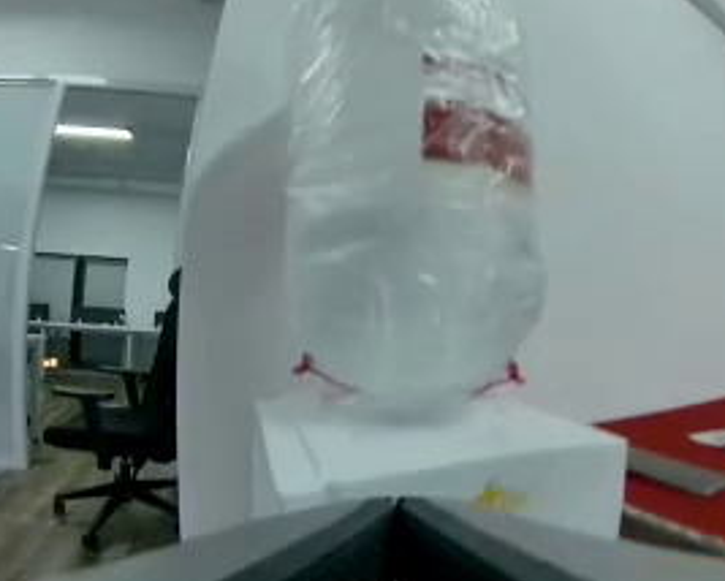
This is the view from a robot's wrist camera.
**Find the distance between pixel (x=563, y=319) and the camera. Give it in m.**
0.669 m

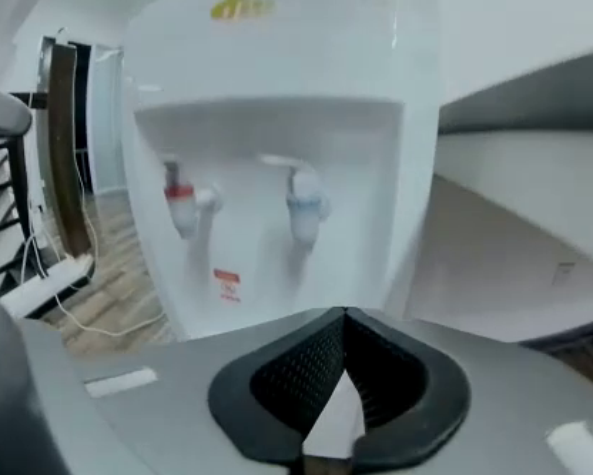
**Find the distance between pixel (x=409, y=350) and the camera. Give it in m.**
0.066 m

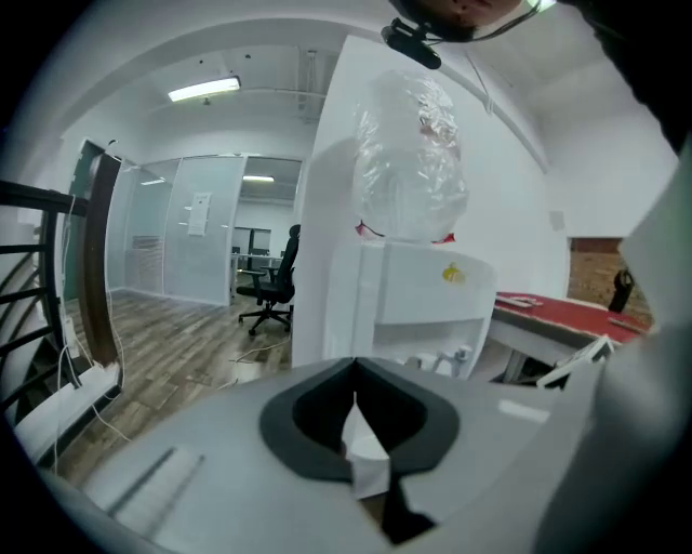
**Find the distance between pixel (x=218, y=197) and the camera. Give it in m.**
1.905 m

